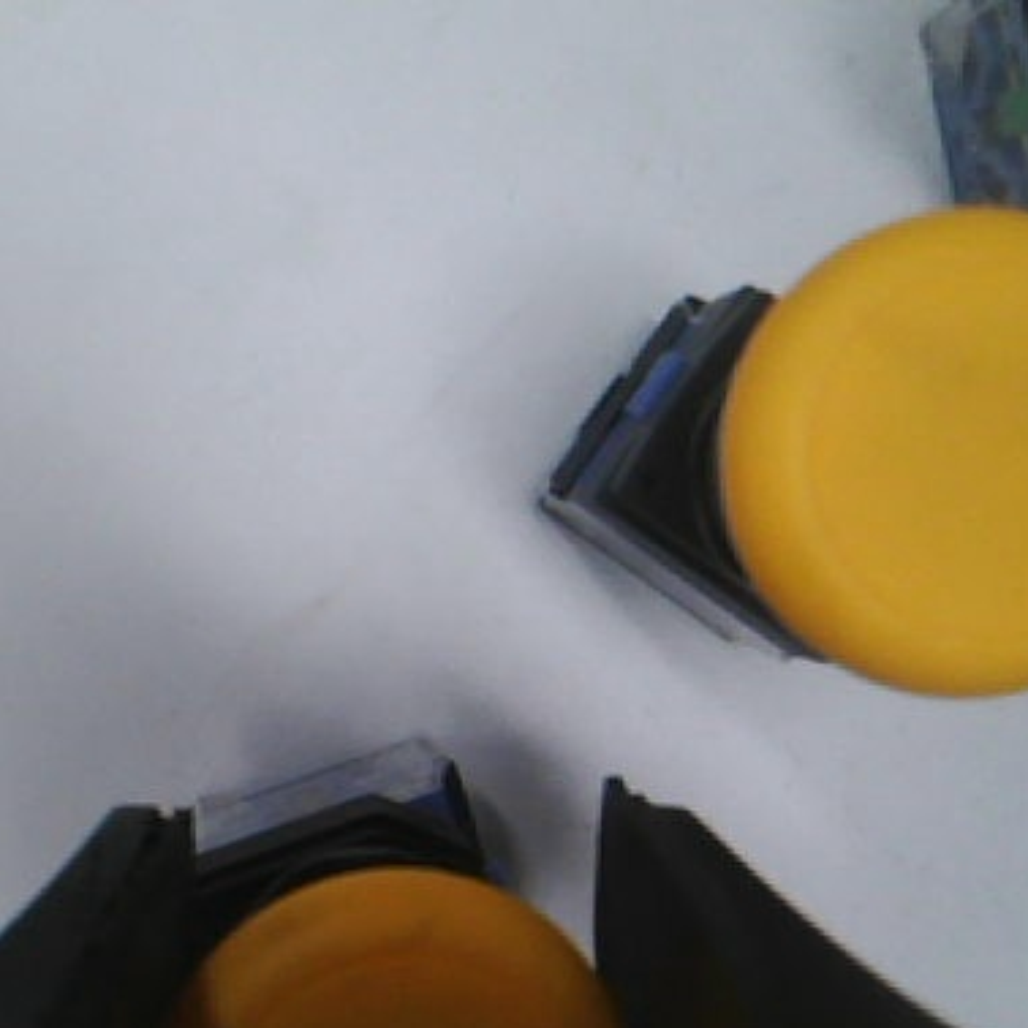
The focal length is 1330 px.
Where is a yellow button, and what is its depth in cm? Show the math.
Location: (972, 414)
Opposite edges: (968, 210), (968, 692)
Apparent size = 692 − 210 = 482 px
Actual size ≈ 3.7 cm
Depth = focal length × actual size / apparent size = 1330 × 3.7 / 482 = 10.2 cm
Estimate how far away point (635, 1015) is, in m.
0.11
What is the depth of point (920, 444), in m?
0.10
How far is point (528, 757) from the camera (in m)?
0.18
